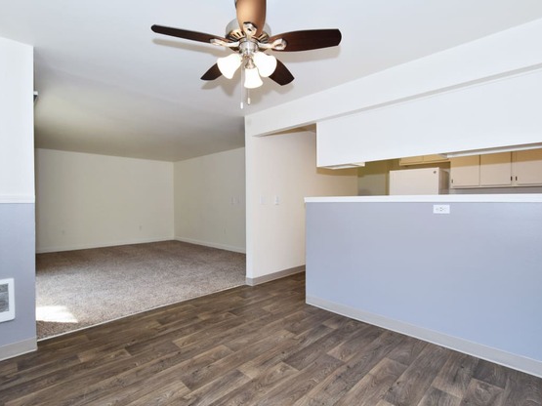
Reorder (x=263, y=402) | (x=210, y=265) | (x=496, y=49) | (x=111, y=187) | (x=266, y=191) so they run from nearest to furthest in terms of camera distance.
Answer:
(x=263, y=402), (x=496, y=49), (x=266, y=191), (x=210, y=265), (x=111, y=187)

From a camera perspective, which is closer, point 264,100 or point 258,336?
point 258,336

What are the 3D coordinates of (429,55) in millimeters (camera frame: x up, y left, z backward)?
(1221, -1303, -2345)

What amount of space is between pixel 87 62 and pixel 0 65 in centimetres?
60

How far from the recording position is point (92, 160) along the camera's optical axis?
7.12 m

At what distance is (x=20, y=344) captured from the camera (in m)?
2.17

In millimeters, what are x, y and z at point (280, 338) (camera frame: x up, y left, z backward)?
(-1198, -84, -2491)

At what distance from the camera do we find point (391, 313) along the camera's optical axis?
2666 mm

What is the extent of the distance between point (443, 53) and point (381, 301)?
2.22m

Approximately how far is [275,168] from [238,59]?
8.41ft

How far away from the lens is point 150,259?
569 centimetres

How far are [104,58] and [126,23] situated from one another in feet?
2.13

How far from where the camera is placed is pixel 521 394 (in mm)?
1786

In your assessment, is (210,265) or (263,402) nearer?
(263,402)

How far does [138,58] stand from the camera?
2378 millimetres

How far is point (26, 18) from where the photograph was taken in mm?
1856

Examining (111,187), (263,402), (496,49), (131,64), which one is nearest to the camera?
(263,402)

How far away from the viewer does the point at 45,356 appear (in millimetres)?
2158

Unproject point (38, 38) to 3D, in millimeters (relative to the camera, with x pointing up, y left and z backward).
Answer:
(1245, 1760, -2090)

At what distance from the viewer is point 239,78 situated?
2919mm

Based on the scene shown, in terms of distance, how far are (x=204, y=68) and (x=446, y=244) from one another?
2626mm

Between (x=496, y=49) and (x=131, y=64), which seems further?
(x=131, y=64)

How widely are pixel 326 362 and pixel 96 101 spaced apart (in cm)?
381
